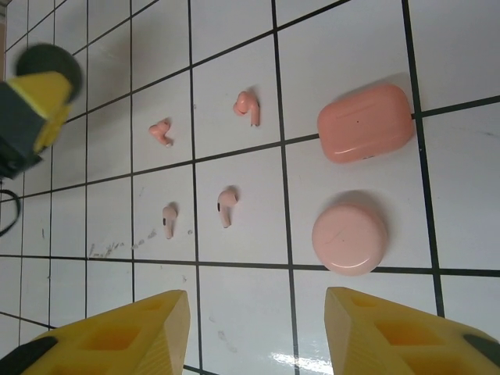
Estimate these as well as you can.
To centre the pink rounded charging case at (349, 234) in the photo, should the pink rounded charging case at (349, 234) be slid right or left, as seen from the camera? Left
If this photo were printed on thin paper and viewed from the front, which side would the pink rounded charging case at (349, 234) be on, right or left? Right
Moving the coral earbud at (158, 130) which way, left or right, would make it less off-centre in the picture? Right
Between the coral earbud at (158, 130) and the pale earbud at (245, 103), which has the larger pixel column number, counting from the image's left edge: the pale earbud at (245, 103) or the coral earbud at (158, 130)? The pale earbud
